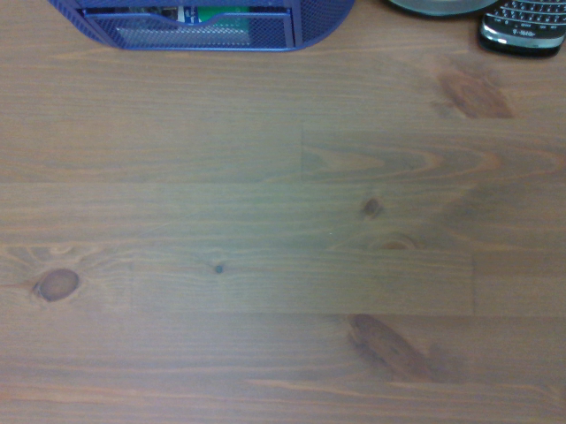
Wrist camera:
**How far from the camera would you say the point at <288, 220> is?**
I'd say 0.408 m.

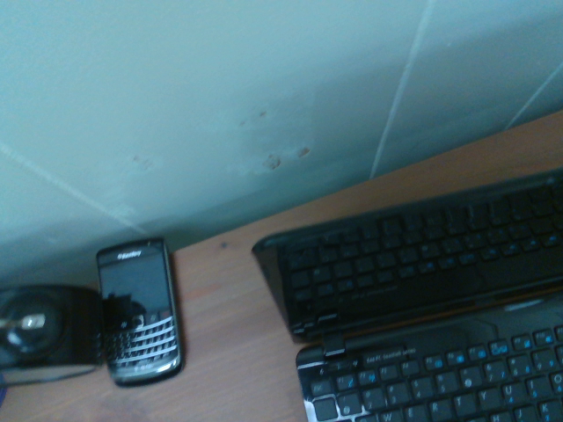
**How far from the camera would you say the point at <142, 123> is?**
I'd say 0.308 m.

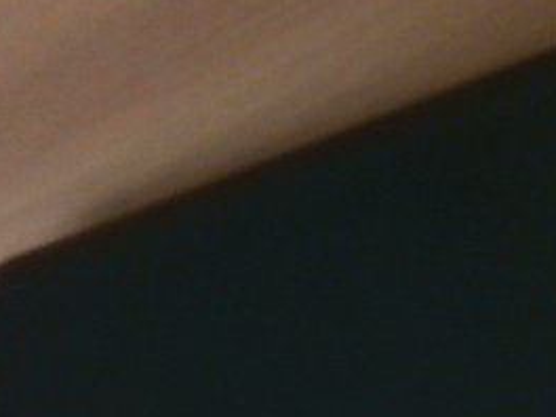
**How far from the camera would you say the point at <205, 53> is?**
I'd say 0.250 m.

